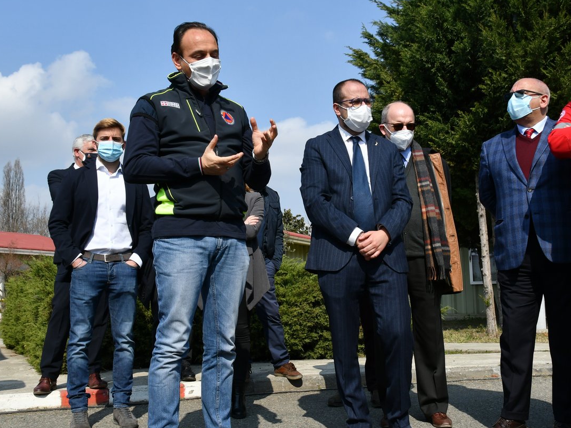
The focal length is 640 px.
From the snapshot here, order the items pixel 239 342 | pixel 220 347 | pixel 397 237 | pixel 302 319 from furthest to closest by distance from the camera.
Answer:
pixel 302 319 > pixel 239 342 > pixel 397 237 > pixel 220 347

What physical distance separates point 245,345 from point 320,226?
1550mm

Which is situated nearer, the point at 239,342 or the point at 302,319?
the point at 239,342

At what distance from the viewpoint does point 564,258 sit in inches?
156

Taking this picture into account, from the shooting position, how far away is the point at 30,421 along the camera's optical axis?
495 centimetres

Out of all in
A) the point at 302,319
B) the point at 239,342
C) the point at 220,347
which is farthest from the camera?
the point at 302,319

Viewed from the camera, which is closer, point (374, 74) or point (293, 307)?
point (293, 307)

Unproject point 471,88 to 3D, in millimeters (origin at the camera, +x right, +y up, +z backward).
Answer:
(3695, 2496, -12566)

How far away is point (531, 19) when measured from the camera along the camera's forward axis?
11.6 metres

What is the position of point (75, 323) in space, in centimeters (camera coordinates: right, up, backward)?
(-157, -82, -486)

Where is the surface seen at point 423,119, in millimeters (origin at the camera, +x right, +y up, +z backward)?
(2788, 1910, -12830)

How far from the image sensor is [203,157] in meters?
3.35

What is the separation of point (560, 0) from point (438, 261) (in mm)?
8935

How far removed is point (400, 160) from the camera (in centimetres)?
452

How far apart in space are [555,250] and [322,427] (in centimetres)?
203

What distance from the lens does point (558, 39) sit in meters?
11.6

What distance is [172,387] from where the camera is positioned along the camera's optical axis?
3377mm

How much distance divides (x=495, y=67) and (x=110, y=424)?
9822 millimetres

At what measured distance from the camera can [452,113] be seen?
12.8 m

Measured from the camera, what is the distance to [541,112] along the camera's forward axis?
434cm

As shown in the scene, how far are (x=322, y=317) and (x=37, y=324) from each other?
3472 millimetres

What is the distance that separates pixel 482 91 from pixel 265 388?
821 cm
